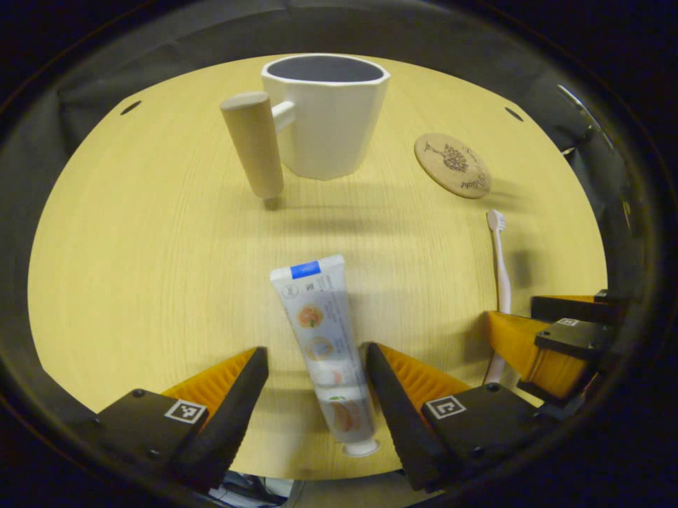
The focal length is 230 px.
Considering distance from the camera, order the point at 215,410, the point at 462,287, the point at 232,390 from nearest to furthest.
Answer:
the point at 215,410 → the point at 232,390 → the point at 462,287

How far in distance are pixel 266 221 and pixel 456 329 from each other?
0.181 m

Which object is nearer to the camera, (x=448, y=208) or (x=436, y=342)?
(x=436, y=342)

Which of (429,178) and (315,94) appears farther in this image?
(429,178)

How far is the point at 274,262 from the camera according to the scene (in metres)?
0.157

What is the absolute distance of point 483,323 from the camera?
162 mm

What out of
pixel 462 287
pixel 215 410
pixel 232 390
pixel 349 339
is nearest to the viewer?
pixel 215 410

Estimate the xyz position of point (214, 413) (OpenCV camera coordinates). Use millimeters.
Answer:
(-48, 75, 59)

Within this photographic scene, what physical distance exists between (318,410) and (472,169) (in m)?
0.302

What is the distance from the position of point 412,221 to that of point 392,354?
0.119m

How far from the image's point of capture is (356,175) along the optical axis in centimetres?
18.9

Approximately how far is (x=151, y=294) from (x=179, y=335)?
0.157ft

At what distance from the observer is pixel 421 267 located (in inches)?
6.68

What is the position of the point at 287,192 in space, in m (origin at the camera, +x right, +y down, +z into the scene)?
(-0.042, -0.057, 0.176)

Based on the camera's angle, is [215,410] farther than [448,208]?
No

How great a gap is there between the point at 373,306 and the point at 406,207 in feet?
0.320

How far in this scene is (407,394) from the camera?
8.3cm

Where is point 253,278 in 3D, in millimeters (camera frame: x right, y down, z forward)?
(-61, 20, 152)

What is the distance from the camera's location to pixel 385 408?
0.311ft

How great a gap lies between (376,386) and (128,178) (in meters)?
0.344

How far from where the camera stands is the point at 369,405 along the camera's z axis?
11.9 centimetres

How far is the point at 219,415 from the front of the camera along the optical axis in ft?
0.196

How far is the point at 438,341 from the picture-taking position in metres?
0.153
